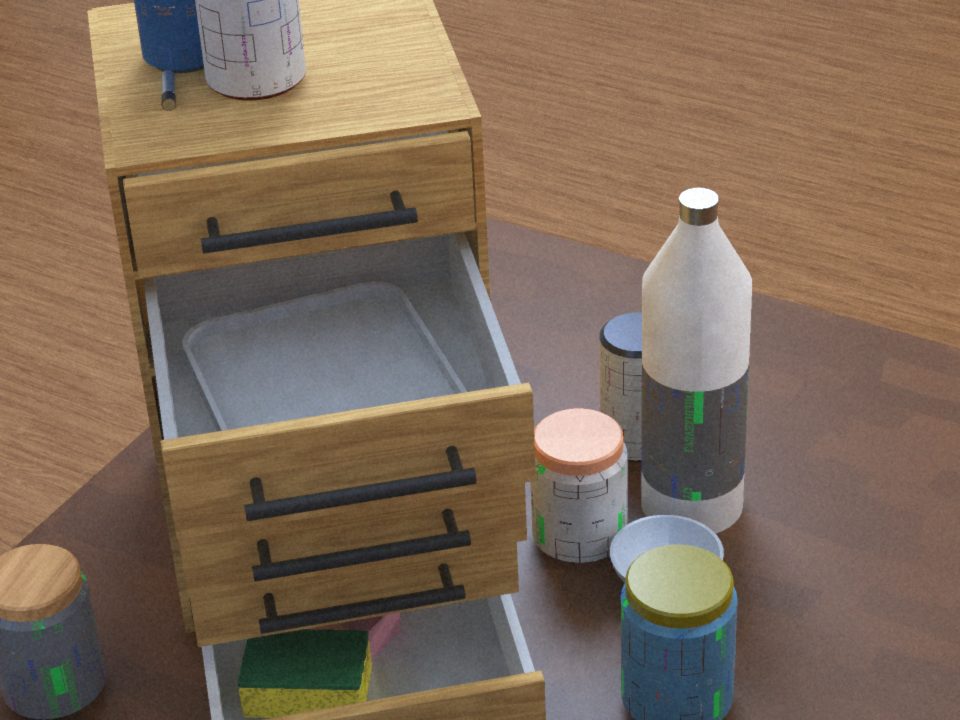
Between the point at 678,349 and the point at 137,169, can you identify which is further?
the point at 678,349

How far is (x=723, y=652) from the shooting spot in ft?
5.068

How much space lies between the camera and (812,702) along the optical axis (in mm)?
1606

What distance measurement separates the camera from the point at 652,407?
171.1cm

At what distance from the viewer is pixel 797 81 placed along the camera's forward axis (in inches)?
159.88

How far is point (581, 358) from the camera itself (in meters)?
1.982

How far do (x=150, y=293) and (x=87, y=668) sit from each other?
0.313m

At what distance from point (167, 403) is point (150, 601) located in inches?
14.89

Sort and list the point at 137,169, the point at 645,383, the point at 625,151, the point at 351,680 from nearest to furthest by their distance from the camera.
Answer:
the point at 137,169
the point at 351,680
the point at 645,383
the point at 625,151

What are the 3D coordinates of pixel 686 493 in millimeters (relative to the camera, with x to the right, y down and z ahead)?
(173, 112, 1741)

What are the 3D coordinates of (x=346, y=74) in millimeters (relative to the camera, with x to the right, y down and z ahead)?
(-99, -211, 1536)

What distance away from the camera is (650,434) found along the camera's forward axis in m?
1.730

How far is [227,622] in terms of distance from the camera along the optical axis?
60.60 inches

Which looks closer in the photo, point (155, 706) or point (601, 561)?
point (155, 706)

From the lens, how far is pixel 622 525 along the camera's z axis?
5.717ft

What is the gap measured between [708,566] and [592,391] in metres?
0.413

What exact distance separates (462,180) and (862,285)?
2101 millimetres
